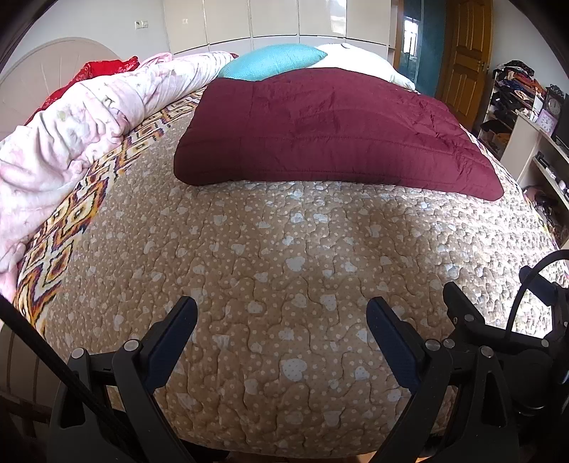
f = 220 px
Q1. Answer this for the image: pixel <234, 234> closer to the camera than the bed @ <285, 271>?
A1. No.

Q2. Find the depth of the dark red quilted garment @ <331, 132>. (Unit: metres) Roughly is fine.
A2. I'd estimate 0.22 metres.

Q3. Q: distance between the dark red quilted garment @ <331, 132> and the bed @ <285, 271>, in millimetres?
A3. Around 160 millimetres.

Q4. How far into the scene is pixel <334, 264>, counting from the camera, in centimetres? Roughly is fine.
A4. 20 centimetres from the camera.

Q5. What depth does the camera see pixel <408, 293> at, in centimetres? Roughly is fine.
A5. Its depth is about 17 centimetres.

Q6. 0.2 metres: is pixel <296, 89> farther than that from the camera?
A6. Yes.

